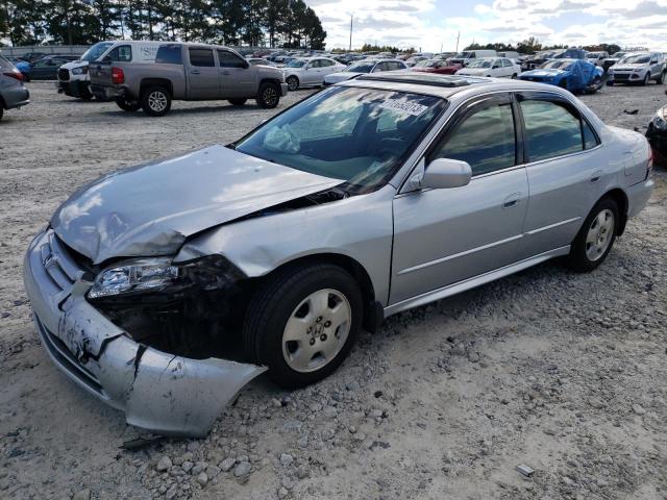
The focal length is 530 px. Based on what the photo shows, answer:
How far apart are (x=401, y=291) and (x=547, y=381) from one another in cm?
98

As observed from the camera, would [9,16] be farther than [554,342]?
Yes

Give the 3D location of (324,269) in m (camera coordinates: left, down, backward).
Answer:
(0.04, 0.10, -2.68)

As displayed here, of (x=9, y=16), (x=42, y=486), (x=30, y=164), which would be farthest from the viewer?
(x=9, y=16)

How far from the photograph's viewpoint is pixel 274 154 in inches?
136

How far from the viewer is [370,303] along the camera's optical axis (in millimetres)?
3004

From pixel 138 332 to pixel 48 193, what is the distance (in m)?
4.61

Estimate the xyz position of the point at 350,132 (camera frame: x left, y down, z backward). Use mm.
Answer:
(-111, -758, -3438)

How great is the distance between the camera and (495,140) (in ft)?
11.5

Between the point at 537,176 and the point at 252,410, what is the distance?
2.44 meters

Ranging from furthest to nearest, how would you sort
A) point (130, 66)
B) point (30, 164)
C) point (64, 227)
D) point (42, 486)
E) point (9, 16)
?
point (9, 16) > point (130, 66) > point (30, 164) > point (64, 227) > point (42, 486)

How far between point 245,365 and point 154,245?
692mm

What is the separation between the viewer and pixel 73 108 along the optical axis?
14805 millimetres

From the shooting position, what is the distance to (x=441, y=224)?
3.13m

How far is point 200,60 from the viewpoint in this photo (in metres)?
14.5

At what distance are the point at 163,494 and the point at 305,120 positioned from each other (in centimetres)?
253

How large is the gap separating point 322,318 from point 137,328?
91 centimetres

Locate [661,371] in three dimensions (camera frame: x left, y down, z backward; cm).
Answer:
(-197, 73, -319)

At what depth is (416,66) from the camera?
2784 cm

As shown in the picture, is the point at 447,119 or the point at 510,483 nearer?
the point at 510,483

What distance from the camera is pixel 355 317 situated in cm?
291

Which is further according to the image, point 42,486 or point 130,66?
point 130,66

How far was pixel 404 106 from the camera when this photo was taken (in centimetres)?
340
